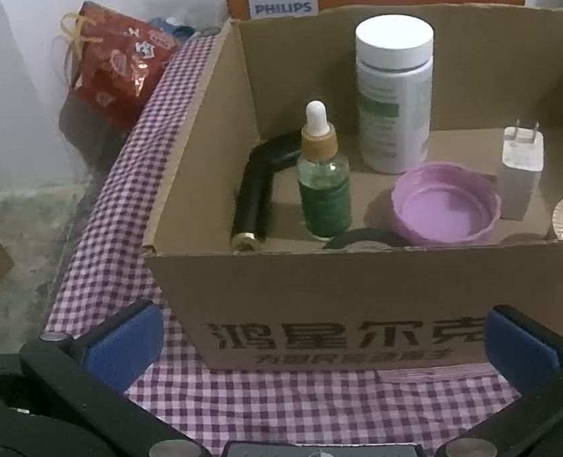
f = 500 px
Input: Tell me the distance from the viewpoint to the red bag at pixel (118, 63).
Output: About 96.1 centimetres from the camera.
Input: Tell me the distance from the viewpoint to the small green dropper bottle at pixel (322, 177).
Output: About 28.0 centimetres from the camera.
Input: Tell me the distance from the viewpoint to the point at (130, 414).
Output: About 7.3 centimetres from the camera.
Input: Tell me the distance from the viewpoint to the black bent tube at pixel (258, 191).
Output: About 32.8 centimetres from the camera.
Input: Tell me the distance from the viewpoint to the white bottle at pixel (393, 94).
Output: About 29.2 centimetres from the camera.
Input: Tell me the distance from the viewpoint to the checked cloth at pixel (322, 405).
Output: About 24.9 centimetres from the camera.
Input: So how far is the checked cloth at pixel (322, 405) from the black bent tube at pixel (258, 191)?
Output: About 14.6 centimetres apart.
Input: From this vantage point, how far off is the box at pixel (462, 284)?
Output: Maybe 18.9 centimetres.
